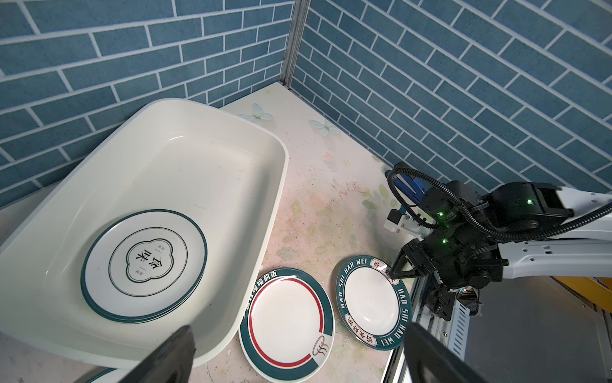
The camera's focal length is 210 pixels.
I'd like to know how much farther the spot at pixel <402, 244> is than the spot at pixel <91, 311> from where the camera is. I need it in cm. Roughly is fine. It's 25 cm deeper.
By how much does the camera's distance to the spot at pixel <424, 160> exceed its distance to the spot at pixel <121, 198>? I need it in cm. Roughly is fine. 30 cm farther.
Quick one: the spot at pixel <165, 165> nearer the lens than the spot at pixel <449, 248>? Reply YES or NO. NO
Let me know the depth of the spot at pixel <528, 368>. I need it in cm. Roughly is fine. 50 cm or so.
